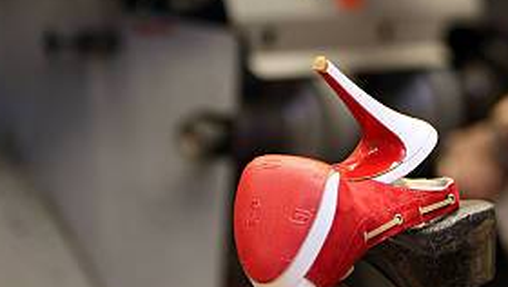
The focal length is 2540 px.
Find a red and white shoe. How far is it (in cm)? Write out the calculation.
Location: (320, 224)
Endpoints: (236, 244), (456, 189)
Size in pixels = sqrt((456 - 236)**2 + (244 - 189)**2) = 227 px
Actual size ~ 15.0 cm
Distance = focal length * actual size / size in pixels = 2540 * 15.0 / 227 = 167.8 cm
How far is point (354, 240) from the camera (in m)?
1.697
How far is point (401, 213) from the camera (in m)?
1.715
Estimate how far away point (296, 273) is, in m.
1.680
